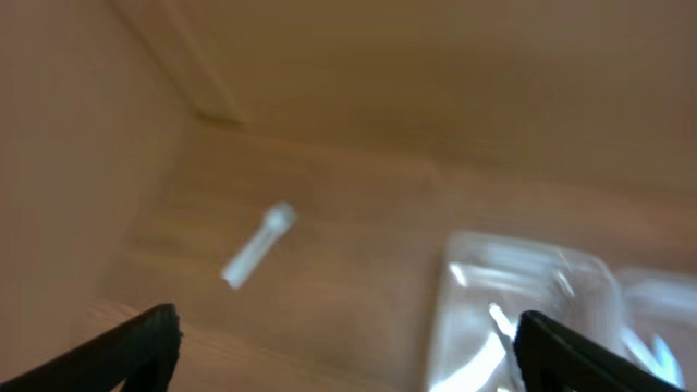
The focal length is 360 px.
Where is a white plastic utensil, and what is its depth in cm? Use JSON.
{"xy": [279, 218], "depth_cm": 60.2}
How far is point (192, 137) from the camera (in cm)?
71.1
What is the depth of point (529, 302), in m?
0.498
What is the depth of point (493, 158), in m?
0.590
